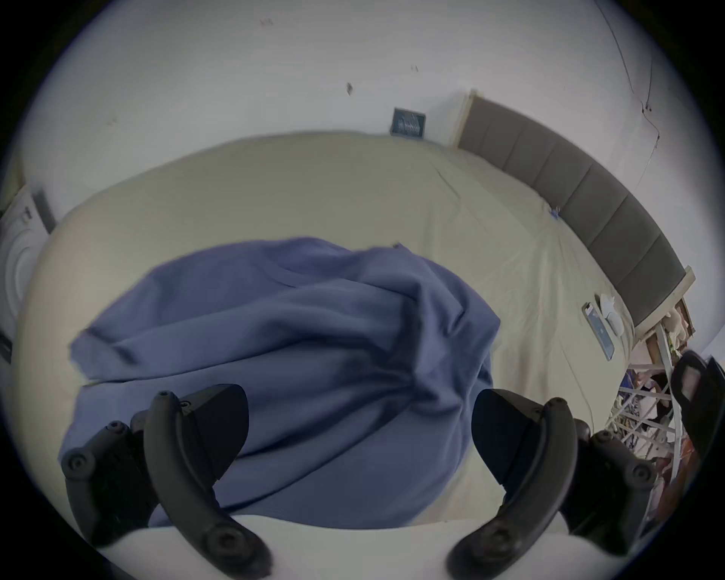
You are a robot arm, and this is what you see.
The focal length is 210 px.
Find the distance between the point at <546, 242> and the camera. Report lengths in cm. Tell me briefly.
Looking through the camera, the point at <546, 242> is about 40.4 cm away.
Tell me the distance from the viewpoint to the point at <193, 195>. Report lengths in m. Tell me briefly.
From the viewpoint of this photo, the point at <193, 195> is 0.295 m away.
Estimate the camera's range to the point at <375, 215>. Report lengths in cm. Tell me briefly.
The point at <375, 215> lies at roughly 31.6 cm from the camera.
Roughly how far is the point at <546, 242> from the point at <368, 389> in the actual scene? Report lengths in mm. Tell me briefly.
The real-world distance between the point at <546, 242> and the point at <368, 389> is approximately 559 mm.
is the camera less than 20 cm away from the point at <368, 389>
Yes
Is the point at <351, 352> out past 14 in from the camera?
No
